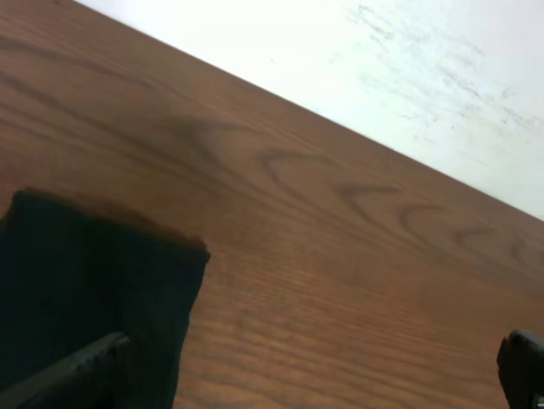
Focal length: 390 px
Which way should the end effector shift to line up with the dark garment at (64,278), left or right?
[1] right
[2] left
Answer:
2
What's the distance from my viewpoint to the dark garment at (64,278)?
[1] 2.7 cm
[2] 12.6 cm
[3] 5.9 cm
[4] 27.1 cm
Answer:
4
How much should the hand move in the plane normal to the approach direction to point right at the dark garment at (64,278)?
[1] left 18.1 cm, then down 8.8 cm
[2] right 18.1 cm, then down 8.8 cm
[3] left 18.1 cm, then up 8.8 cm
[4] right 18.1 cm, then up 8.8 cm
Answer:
1
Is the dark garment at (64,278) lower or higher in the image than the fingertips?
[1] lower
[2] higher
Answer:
2
